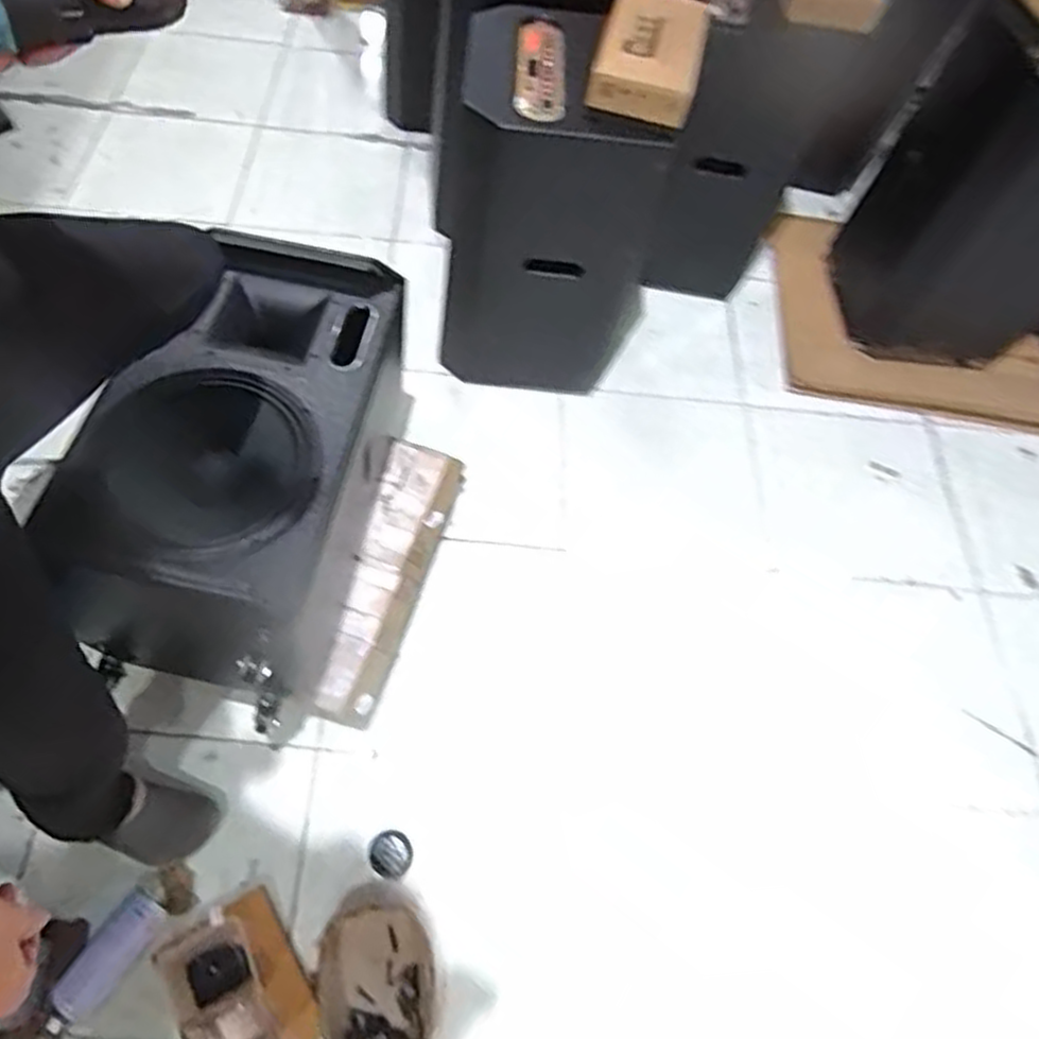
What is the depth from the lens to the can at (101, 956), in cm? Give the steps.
Edge pixels: (156, 896), (51, 1023)
Actual span parallel to the image plane ≈ 22.5 cm
Span in the image = √((156 - 51)² + (1023 - 896)²) = 165 px
Focal length ≈ 790 px
Distance = focal length × actual span / span in the image = 790 × 22.5 / 165 = 107.7 cm
